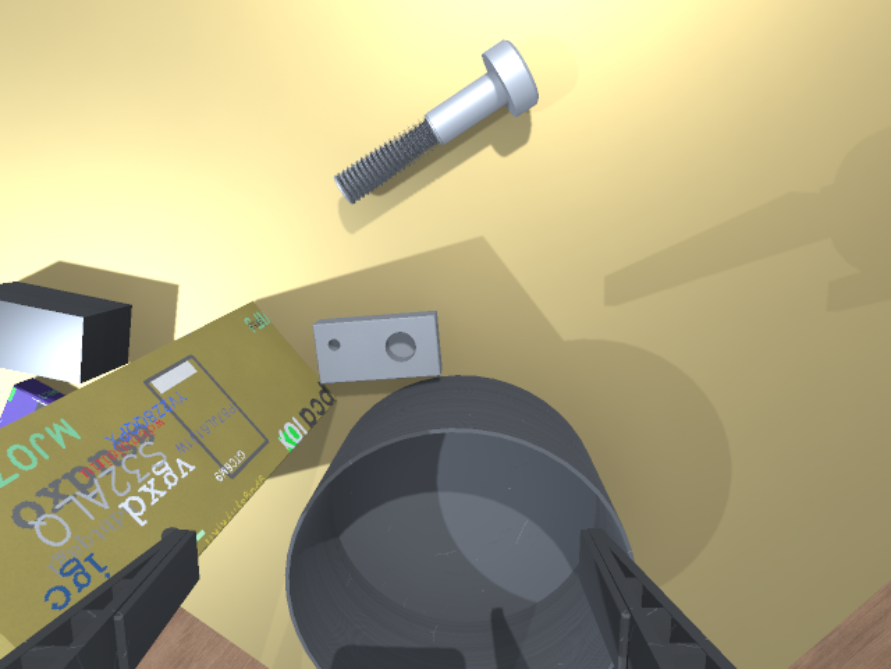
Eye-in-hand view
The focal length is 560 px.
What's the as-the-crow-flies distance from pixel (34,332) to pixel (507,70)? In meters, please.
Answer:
0.24
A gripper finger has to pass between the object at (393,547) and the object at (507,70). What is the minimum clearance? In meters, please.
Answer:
0.09
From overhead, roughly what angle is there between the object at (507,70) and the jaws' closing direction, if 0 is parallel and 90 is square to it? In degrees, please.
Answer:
32
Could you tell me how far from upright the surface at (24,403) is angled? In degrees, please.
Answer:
90
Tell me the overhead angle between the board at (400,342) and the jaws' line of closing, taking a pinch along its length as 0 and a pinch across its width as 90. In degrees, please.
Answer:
5
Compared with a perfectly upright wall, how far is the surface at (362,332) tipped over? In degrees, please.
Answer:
90
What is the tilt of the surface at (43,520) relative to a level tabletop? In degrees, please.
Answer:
79
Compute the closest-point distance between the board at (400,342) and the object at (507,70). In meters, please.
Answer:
0.06
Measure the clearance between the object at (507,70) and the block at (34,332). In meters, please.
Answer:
0.13
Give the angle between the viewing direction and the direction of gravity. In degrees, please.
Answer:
13
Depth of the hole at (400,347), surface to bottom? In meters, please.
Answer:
0.01
